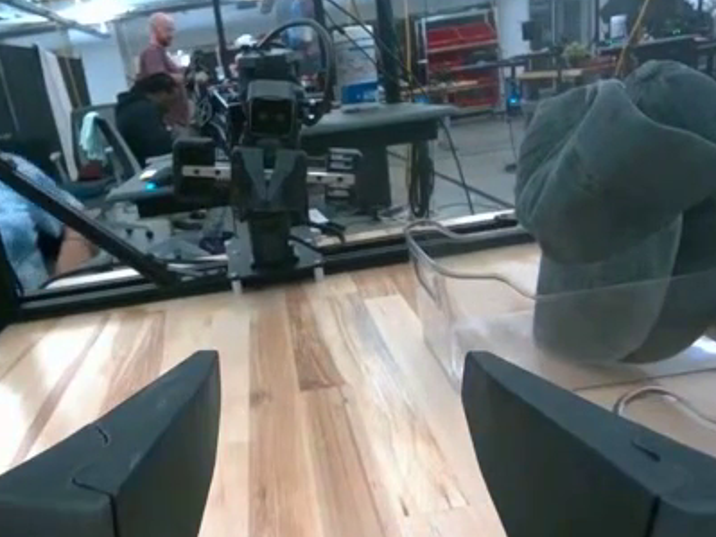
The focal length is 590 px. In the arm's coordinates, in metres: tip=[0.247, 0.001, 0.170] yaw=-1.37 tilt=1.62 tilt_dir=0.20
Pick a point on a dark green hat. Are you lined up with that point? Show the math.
Dark green hat: pixel (645, 196)
Going straight down, the gripper lands: below the picture
Gap right in the picture ≈ 0.219 m
Gap up in the picture ≈ 0.279 m
Picture right, in the arm's axes = (cos(yaw), sin(yaw)) = (cos(-1.37), sin(-1.37)) = (0.199, -0.980)
Picture up, in the arm's axes = (-sin(yaw), cos(yaw)) = (0.980, 0.199)
Move = gap right × picture right + gap up × picture up = 0.219 × (0.199, -0.980) + 0.279 × (0.980, 0.199) = (0.317, -0.159) m
Goal = tip + move = (0.247, 0.001) + (0.317, -0.159) = (0.564, -0.158) m
Length of the move = √(0.317² + (-0.159)²) = 0.355 m
Lined up (within 0.02 m)? 0.355 ≥ 0.02, so no
